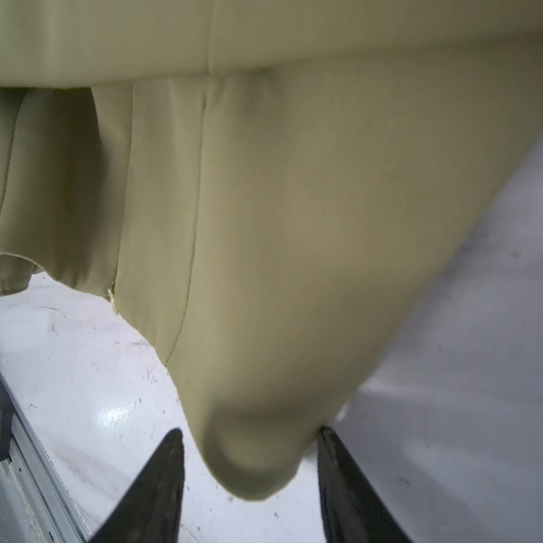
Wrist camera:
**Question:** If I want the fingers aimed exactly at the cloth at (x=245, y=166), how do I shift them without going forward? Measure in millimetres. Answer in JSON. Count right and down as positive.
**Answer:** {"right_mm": -3, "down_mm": -74}

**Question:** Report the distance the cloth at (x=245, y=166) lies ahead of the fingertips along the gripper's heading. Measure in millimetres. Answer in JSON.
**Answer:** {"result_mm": 28}

